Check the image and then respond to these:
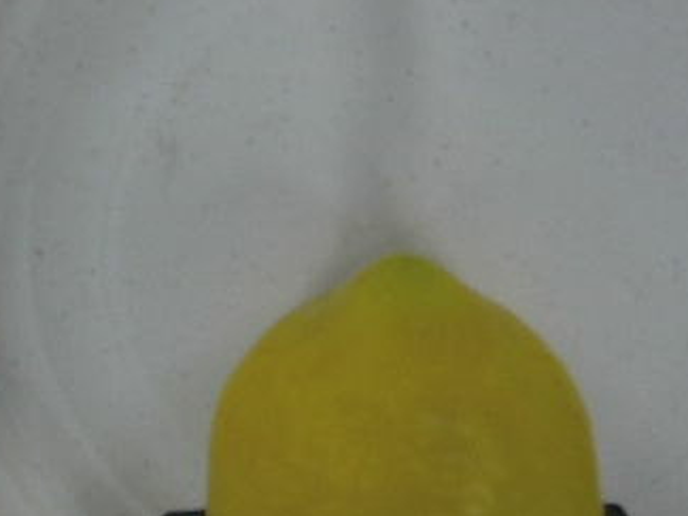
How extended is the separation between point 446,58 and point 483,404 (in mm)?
57

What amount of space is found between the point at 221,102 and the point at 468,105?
0.040 meters

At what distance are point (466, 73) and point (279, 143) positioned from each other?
32mm

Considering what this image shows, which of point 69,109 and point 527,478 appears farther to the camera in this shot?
point 69,109

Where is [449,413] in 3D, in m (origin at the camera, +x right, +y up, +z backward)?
(0.014, -0.020, -0.131)

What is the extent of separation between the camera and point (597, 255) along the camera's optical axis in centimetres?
17.0

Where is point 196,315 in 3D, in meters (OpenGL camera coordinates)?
(-0.025, -0.010, -0.171)

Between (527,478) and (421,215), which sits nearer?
(527,478)

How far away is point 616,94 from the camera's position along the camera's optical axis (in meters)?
0.160

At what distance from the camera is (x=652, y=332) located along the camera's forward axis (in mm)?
176

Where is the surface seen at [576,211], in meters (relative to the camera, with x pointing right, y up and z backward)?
(0.039, 0.008, -0.167)

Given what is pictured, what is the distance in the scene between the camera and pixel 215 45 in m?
0.155

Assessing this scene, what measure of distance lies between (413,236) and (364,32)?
0.036 metres

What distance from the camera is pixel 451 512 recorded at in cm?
12.7

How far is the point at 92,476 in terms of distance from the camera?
179 millimetres

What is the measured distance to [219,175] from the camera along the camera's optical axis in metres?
0.162

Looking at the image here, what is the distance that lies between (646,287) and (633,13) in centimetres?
4.7

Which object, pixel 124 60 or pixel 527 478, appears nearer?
pixel 527 478

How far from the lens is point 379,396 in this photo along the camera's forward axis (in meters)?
0.133

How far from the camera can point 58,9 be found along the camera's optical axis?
0.487 ft

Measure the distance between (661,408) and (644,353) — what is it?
1.2 cm
